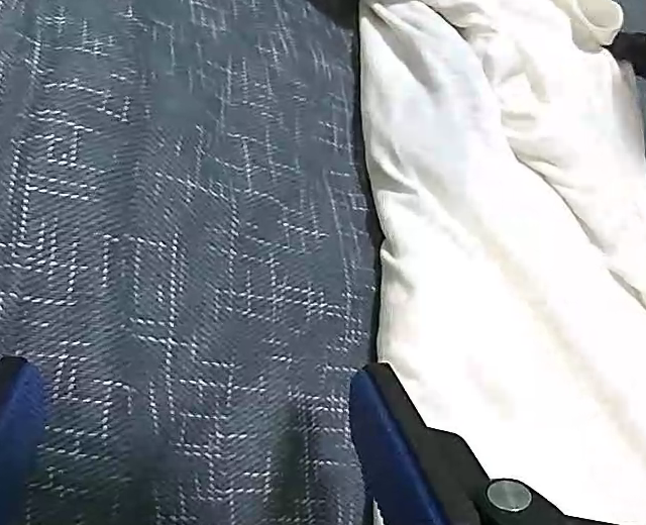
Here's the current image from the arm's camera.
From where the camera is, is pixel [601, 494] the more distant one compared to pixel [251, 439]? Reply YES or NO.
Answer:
YES
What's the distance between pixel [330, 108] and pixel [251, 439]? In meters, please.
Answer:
Just about 0.127 m.
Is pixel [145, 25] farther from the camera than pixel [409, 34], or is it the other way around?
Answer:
pixel [409, 34]
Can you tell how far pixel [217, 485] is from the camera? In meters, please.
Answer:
Close to 0.139 m.
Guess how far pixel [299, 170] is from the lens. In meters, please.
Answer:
Around 0.200 m.
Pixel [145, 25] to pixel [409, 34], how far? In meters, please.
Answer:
Just about 0.099 m.
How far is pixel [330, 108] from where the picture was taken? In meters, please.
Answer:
Pixel [330, 108] sits about 0.225 m away.
